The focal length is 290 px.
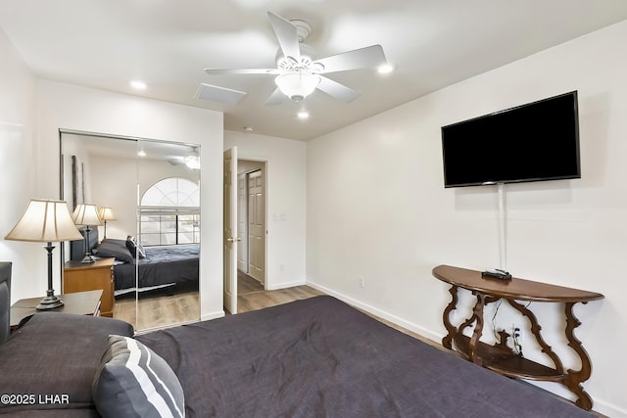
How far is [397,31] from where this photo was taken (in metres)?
1.95

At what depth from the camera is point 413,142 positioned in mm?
3205

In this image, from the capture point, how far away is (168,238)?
3262 millimetres

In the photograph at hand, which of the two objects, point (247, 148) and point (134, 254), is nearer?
point (134, 254)

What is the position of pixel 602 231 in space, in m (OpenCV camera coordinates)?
(1.95, 0.15, 1.96)

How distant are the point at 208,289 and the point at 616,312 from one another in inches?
142

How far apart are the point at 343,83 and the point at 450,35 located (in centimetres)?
98

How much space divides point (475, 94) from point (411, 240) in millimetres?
1560

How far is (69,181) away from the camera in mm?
2789

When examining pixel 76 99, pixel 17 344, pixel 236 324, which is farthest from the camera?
pixel 76 99

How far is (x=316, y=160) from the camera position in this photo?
16.0 ft

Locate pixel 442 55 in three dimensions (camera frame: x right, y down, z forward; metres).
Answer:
(1.00, -1.20, 2.26)

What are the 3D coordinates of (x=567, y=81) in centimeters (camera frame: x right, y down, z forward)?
(184, -92, 211)

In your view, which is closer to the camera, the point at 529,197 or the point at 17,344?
the point at 17,344

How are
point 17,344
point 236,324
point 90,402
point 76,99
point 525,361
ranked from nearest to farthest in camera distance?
point 90,402 → point 17,344 → point 236,324 → point 525,361 → point 76,99

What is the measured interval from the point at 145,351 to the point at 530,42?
297 cm

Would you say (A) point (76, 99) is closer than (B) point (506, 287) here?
No

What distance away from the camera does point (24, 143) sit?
7.50 feet

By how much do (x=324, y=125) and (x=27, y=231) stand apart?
3344 millimetres

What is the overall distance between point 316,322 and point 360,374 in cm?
59

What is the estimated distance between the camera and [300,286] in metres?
5.03

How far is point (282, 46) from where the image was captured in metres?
1.62

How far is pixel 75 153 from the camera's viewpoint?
2834 millimetres
